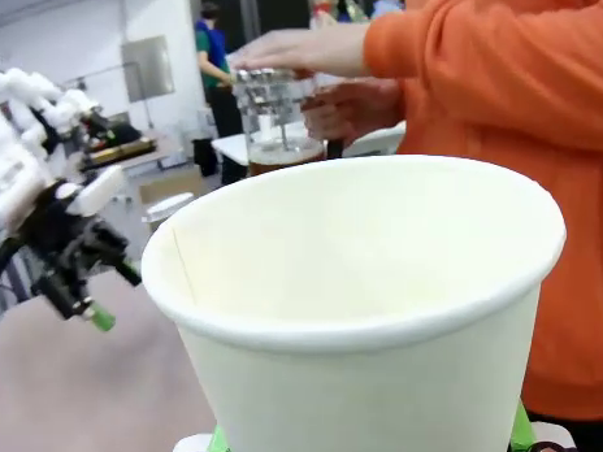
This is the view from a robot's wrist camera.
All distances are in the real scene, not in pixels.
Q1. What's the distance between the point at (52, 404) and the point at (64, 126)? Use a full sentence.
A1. From the point at (52, 404) to the point at (64, 126) it is 1.90m.

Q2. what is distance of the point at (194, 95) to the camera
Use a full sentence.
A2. Judging by eye, the point at (194, 95) is 6.12m from the camera.

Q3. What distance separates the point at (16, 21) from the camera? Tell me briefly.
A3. The point at (16, 21) lies at roughly 4.87m from the camera.

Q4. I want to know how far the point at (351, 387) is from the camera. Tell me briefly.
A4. From the lens, the point at (351, 387) is about 0.06m away.

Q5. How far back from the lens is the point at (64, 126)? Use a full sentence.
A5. The camera sees the point at (64, 126) at a depth of 2.09m.

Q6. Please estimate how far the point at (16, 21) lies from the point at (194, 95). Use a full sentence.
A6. The Euclidean distance from the point at (16, 21) to the point at (194, 95) measures 2.69m.

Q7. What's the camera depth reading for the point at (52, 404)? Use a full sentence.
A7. The range from the camera to the point at (52, 404) is 0.54m.

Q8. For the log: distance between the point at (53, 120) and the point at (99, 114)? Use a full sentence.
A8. In the real scene, the point at (53, 120) and the point at (99, 114) are separated by 0.23m, point to point.

